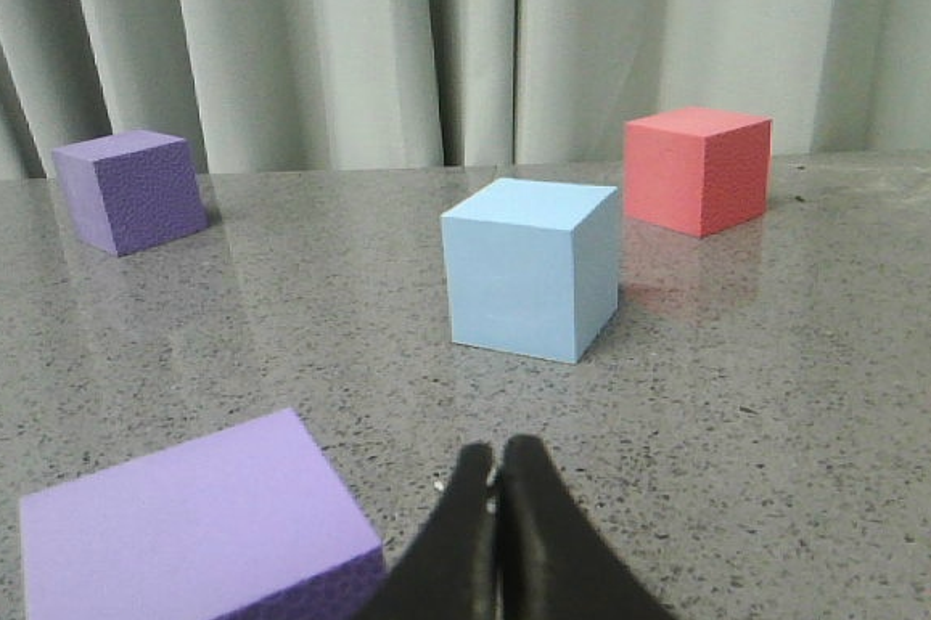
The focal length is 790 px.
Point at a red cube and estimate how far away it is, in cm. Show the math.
Position in the image: (698, 167)
Opposite edges: (624, 172), (769, 172)
Span in pixels = 769 - 624 = 145 px
Physical span ≈ 8.5 cm
Depth = focal length * physical span / span in pixels = 790 * 8.5 / 145 = 46.3 cm
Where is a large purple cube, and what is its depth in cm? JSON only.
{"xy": [185, 551], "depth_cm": 15.5}
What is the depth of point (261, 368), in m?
0.345
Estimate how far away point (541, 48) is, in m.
0.591
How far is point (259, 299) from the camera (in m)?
0.414
